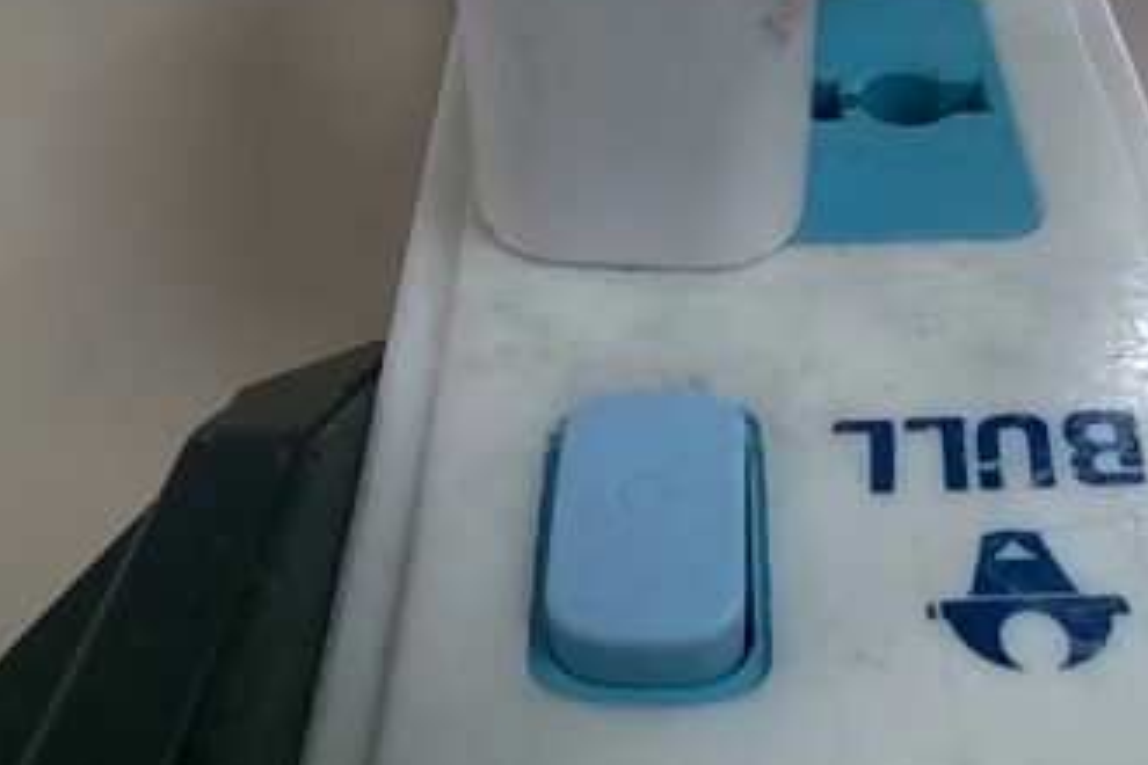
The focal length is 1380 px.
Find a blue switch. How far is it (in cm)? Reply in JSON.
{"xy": [648, 554], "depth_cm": 7.5}
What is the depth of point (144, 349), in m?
0.133
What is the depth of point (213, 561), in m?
0.072
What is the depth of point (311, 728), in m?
0.073
